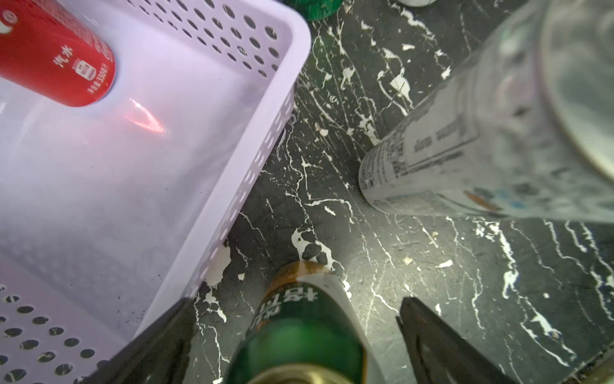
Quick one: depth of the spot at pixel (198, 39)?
0.178m
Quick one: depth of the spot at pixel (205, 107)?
0.193m
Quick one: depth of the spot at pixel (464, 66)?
0.068m
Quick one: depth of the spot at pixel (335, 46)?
0.198m
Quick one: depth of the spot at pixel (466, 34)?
0.196m
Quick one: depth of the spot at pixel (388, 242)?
0.180m
